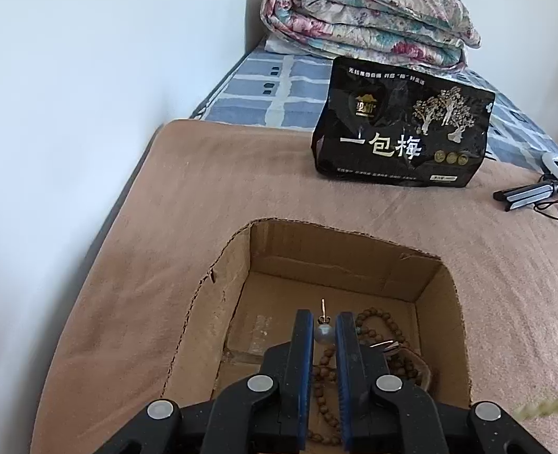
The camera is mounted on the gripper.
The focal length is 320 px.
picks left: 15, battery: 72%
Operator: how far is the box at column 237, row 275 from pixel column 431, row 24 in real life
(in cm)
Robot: 100 cm
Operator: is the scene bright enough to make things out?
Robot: yes, evenly lit and fairly clear
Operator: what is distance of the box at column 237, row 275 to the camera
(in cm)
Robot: 25 cm
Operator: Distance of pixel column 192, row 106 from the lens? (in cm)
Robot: 58 cm
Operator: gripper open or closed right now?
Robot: nearly closed, on a small item
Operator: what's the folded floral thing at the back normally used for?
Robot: keeping warm in bed
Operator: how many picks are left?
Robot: There are 15 picks left.
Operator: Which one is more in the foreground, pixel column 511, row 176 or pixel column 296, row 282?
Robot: pixel column 296, row 282
